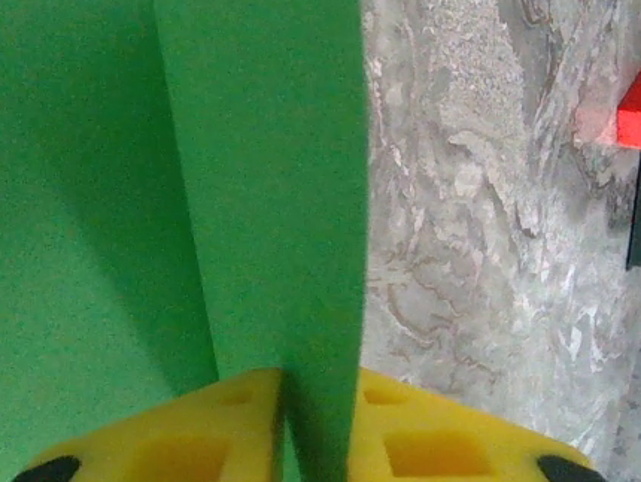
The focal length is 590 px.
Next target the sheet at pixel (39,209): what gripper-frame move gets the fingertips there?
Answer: left by 48mm, then up by 22mm, then forward by 23mm
